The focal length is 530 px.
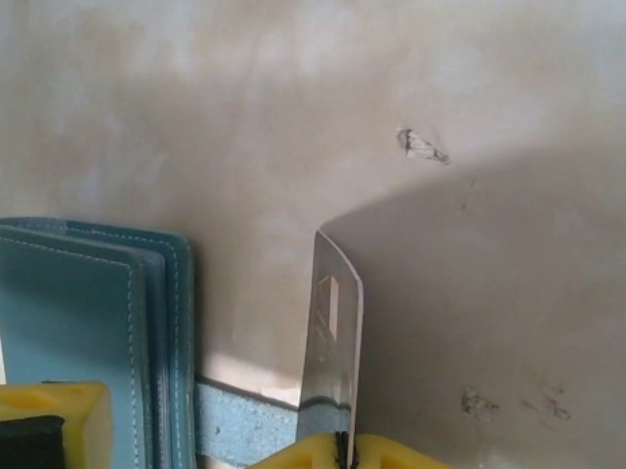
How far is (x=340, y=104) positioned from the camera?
0.12 metres

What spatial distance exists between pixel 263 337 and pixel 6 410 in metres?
0.06

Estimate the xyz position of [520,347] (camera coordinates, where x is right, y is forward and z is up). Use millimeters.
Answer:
(40, 99, -22)

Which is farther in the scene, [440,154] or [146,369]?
[146,369]

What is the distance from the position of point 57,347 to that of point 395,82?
0.407 ft

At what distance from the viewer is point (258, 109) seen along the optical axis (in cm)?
13.1

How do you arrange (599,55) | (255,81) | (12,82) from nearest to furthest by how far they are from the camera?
(599,55), (255,81), (12,82)

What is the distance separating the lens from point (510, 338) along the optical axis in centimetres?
10.0

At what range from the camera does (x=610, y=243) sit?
0.292 ft

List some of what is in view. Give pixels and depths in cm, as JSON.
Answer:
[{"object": "grey card", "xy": [329, 320], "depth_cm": 11.4}]

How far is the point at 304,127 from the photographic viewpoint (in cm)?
12.3

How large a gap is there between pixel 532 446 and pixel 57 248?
0.436 ft

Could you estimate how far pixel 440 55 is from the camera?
0.341 feet

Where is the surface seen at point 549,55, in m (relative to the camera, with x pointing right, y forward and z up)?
(0.042, 0.093, 0.032)

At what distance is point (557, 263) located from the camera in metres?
0.09

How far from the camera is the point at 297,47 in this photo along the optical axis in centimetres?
12.3

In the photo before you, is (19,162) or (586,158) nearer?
(586,158)

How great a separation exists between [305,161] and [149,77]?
0.06 metres
